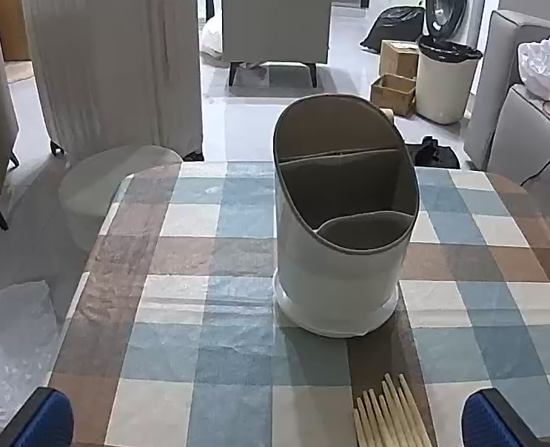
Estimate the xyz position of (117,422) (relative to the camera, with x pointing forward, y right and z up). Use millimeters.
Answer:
(260, -101, -126)

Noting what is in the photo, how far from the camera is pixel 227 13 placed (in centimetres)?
160.1

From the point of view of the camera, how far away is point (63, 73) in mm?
926

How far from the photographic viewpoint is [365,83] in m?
1.881

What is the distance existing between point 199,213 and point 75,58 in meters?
0.627

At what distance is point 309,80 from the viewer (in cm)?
187.0

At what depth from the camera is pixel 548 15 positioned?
4.577ft

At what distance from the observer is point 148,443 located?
250 mm

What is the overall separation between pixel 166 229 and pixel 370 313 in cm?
21.8

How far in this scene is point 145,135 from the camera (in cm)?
104.4

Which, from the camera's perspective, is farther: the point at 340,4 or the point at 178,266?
the point at 340,4

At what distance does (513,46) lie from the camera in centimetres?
99.5

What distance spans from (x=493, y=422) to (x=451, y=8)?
6.920 ft

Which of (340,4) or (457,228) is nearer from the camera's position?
(457,228)

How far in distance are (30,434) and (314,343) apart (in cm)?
26.4

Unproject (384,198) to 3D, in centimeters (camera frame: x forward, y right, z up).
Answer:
(30.3, 7.4, 1.7)

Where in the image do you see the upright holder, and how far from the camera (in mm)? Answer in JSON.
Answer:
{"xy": [341, 236], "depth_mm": 267}

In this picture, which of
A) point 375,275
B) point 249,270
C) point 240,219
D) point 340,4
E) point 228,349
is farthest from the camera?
point 340,4
